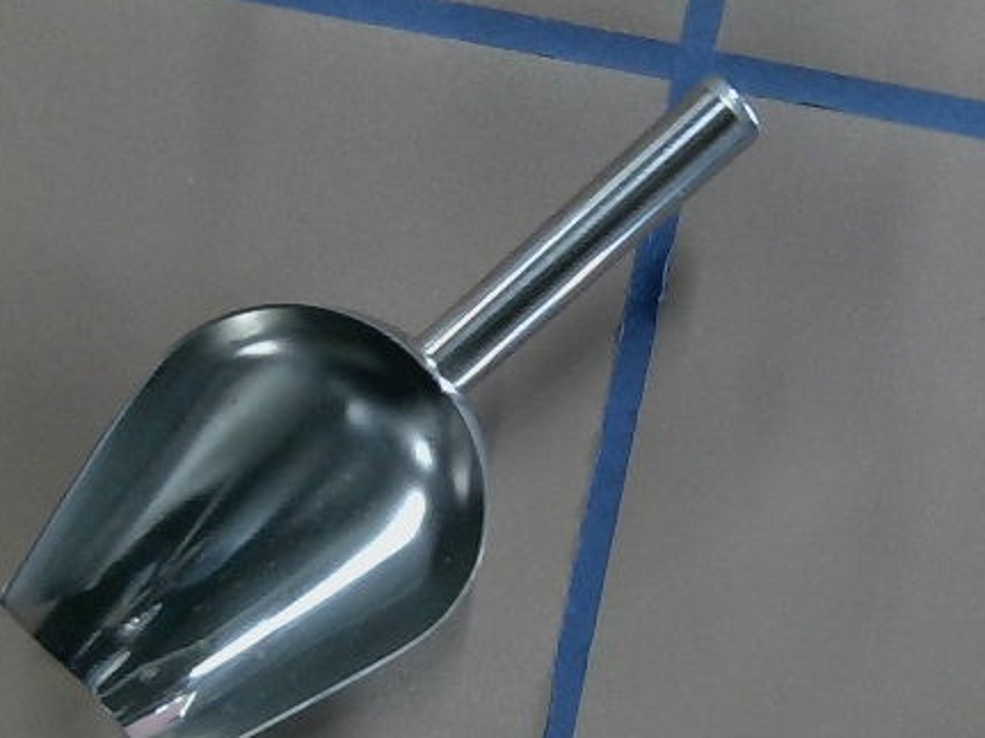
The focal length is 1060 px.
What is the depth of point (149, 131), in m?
0.296
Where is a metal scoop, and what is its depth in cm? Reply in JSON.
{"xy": [266, 531], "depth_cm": 28.0}
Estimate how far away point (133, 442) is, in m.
0.274
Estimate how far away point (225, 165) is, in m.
0.297
